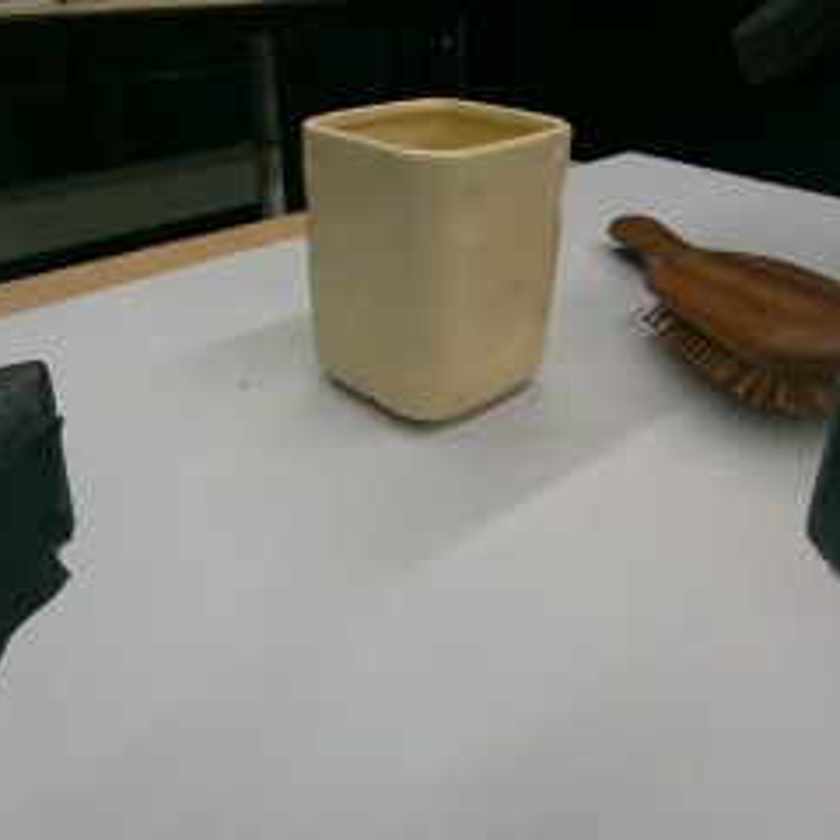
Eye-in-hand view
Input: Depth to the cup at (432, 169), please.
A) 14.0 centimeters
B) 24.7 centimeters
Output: B
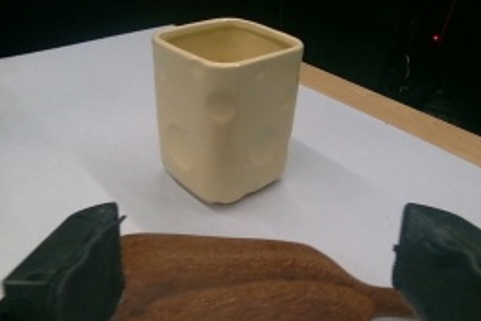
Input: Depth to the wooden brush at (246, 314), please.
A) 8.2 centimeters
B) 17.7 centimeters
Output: B
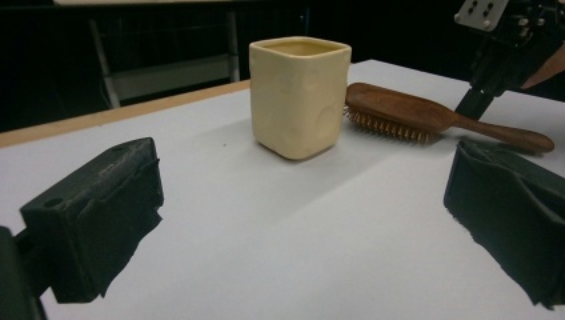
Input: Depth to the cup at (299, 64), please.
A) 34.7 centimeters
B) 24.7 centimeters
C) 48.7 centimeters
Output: B
